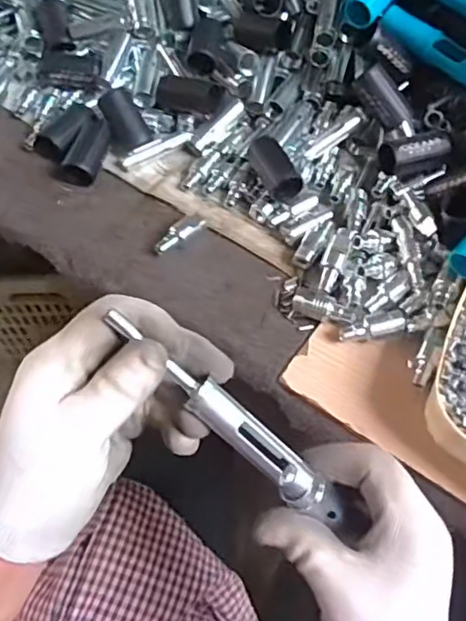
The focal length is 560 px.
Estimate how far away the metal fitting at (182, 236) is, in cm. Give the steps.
Opposite edges: (153, 253), (200, 218)
True span ≈ 5.4 cm
Span in pixels = sqrt((200 - 153)^2 + (253 - 218)^2) = 59 px
Distance from the camera = focal length * true span / span in pixels = 560 * 5.4 / 59 = 51.3 cm
